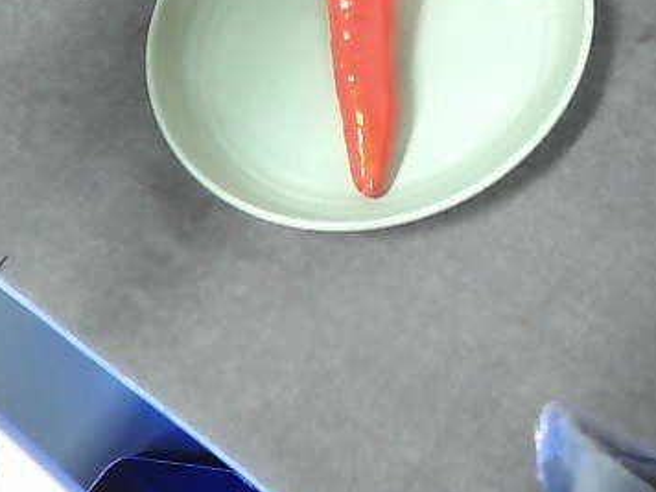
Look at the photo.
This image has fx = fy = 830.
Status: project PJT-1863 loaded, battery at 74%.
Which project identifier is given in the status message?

The project identifier given is PJT-1863.

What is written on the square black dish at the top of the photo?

The dish at the top is not square and black but rounded and pale green, and no writing is visible on it.

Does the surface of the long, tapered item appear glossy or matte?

It appears glossy, with bright highlights along its length.

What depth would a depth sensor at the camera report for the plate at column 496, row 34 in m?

0.387 m

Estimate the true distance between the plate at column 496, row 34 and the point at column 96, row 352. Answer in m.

0.233 m

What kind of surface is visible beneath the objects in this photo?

The objects are above a grey, slightly mottled flat surface.

